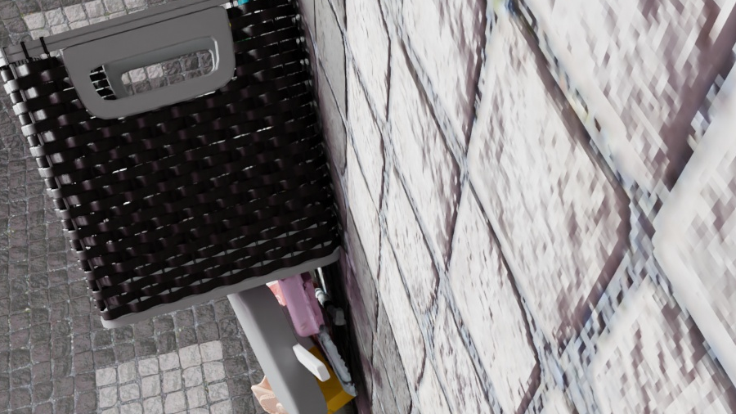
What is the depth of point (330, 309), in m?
0.849
